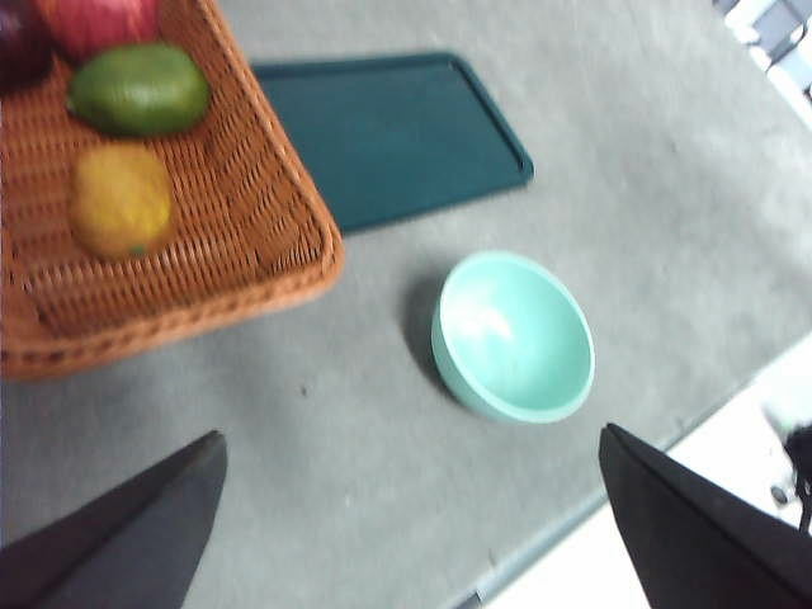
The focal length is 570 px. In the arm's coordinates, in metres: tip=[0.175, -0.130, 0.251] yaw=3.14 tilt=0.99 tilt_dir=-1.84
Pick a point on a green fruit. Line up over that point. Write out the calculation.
Green fruit: at (140, 89)
Where the gripper would land: (258, 588)
Gap right in the image ≈ -0.117 m
Gap up in the image ≈ 0.258 m
Image right, in the arm's axes = (cos(yaw), sin(yaw)) = (cos(3.14), sin(3.14)) = (-1.000, 0.002)
Image up, in the arm's axes = (-sin(yaw), cos(yaw)) = (-0.002, -1.000)
Move = gap right × image right + gap up × image up = -0.117 × (-1.000, 0.002) + 0.258 × (-0.002, -1.000) = (0.116, -0.258) m
Target = tip + move = (0.175, -0.130) + (0.116, -0.258) = (0.291, -0.388) m
Distance to move = √(0.116² + (-0.258)²) = 0.283 m
Lined up to begin with (within 0.02 m)? 0.283 ≥ 0.02, so no
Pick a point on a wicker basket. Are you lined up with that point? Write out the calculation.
Wicker basket: at (255, 248)
Where the gripper would land: (258, 588)
Gap right in the image ≈ -0.033 m
Gap up in the image ≈ 0.201 m
Image right, in the arm's axes = (cos(yaw), sin(yaw)) = (cos(3.14), sin(3.14)) = (-1.000, 0.002)
Image up, in the arm's axes = (-sin(yaw), cos(yaw)) = (-0.002, -1.000)
Move = gap right × image right + gap up × image up = -0.033 × (-1.000, 0.002) + 0.201 × (-0.002, -1.000) = (0.033, -0.201) m
Target = tip + move = (0.175, -0.130) + (0.033, -0.201) = (0.208, -0.331) m
Distance to move = √(0.033² + (-0.201)²) = 0.204 m
Lined up (within 0.02 m)? 0.204 ≥ 0.02, so no
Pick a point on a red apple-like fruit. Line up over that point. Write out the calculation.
Red apple-like fruit: at (85, 26)
Where the gripper would land: (258, 588)
Gap right in the image ≈ -0.155 m
Gap up in the image ≈ 0.291 m
Image right, in the arm's axes = (cos(yaw), sin(yaw)) = (cos(3.14), sin(3.14)) = (-1.000, 0.002)
Image up, in the arm's axes = (-sin(yaw), cos(yaw)) = (-0.002, -1.000)
Move = gap right × image right + gap up × image up = -0.155 × (-1.000, 0.002) + 0.291 × (-0.002, -1.000) = (0.154, -0.291) m
Target = tip + move = (0.175, -0.130) + (0.154, -0.291) = (0.329, -0.421) m
Distance to move = √(0.154² + (-0.291)²) = 0.329 m
Lined up to begin with (within 0.02 m)? 0.329 ≥ 0.02, so no
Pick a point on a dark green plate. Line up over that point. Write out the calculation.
Dark green plate: at (399, 136)
Where the gripper would land: (258, 588)
Gap right in the image ≈ 0.067 m
Gap up in the image ≈ 0.356 m
Image right, in the arm's axes = (cos(yaw), sin(yaw)) = (cos(3.14), sin(3.14)) = (-1.000, 0.002)
Image up, in the arm's axes = (-sin(yaw), cos(yaw)) = (-0.002, -1.000)
Move = gap right × image right + gap up × image up = 0.067 × (-1.000, 0.002) + 0.356 × (-0.002, -1.000) = (-0.068, -0.356) m
Target = tip + move = (0.175, -0.130) + (-0.068, -0.356) = (0.107, -0.486) m
Distance to move = √((-0.068)² + (-0.356)²) = 0.362 m
Lined up to begin with (within 0.02 m)? 0.362 ≥ 0.02, so no
